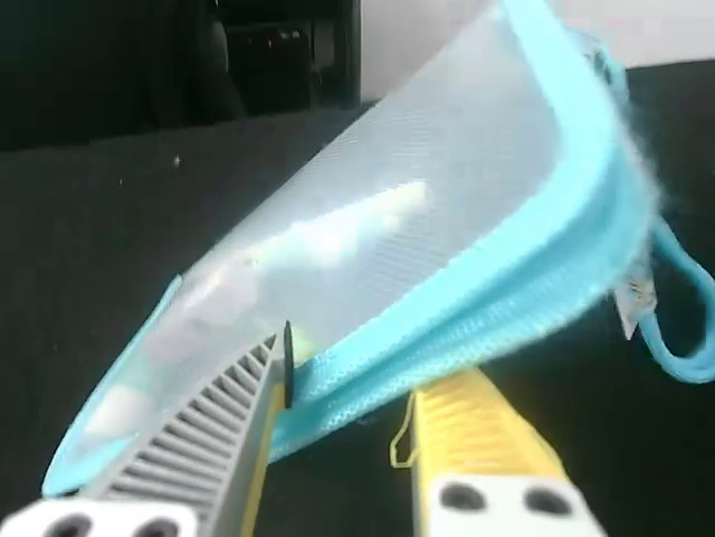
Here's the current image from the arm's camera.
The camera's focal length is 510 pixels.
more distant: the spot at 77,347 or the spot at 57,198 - The spot at 57,198
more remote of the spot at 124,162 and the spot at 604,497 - The spot at 124,162
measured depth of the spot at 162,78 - 60 centimeters
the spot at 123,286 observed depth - 30 centimeters
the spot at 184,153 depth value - 41 centimeters
